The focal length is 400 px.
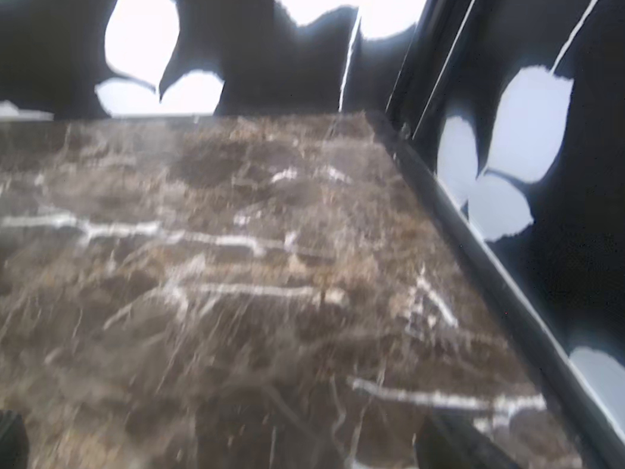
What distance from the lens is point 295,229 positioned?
0.33m

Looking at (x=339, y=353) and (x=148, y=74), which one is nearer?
(x=339, y=353)

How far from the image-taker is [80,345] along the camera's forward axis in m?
0.23

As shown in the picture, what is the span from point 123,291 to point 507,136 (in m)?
0.36

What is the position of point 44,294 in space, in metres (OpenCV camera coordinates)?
(-0.182, 0.040, 0.242)

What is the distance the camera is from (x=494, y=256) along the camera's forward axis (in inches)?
17.05

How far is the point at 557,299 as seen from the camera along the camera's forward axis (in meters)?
0.38

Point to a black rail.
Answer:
(512, 301)

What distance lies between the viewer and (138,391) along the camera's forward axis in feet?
0.73

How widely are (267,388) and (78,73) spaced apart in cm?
34.8

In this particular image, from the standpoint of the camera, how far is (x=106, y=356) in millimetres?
229

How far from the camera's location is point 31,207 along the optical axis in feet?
0.93

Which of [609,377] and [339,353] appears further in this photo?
[609,377]

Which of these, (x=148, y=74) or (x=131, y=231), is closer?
(x=131, y=231)

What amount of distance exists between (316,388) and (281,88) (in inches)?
12.61

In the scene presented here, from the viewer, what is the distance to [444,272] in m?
0.34

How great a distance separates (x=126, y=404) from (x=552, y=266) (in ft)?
1.12

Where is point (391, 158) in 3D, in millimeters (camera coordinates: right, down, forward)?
(72, -71, 420)
